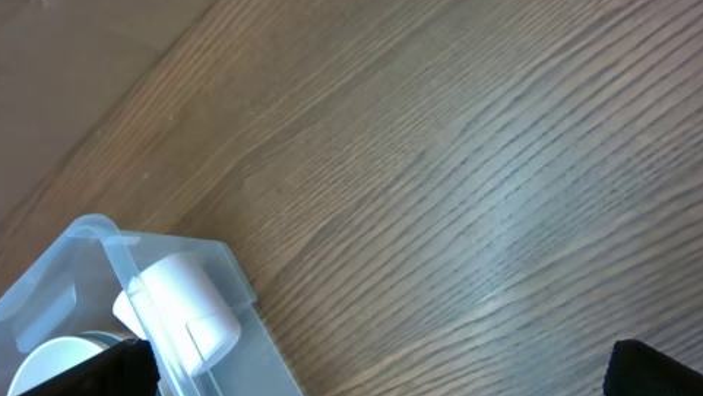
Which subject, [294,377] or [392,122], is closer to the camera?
[392,122]

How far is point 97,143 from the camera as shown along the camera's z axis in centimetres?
54.6

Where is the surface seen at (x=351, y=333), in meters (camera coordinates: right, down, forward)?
(0.001, 0.113, 0.397)

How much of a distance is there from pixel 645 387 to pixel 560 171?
0.28 m

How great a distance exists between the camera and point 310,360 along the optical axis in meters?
0.41

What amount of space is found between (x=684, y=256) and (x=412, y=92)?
225 millimetres

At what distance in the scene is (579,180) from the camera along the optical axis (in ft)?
1.07

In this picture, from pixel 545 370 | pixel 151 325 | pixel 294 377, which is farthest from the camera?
pixel 294 377

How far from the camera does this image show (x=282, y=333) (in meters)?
0.43

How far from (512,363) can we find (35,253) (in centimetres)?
55.3

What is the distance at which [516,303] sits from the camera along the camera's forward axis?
34.0 cm

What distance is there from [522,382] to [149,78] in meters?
0.46

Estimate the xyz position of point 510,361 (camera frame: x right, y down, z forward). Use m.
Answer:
(0.117, 0.119, 0.340)

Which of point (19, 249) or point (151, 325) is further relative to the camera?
point (19, 249)

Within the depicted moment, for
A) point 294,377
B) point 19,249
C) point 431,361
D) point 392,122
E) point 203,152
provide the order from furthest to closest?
point 19,249, point 203,152, point 294,377, point 392,122, point 431,361

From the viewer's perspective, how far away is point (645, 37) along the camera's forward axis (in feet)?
1.02

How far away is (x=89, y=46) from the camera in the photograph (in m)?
0.46

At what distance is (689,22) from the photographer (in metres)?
0.30

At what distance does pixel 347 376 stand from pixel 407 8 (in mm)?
311

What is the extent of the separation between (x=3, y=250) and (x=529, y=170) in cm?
63.2

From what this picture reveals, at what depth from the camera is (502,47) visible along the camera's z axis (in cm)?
35.4

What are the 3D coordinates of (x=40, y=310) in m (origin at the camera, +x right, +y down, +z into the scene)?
(-0.255, 0.092, 0.400)

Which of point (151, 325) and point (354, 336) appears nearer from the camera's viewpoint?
point (151, 325)
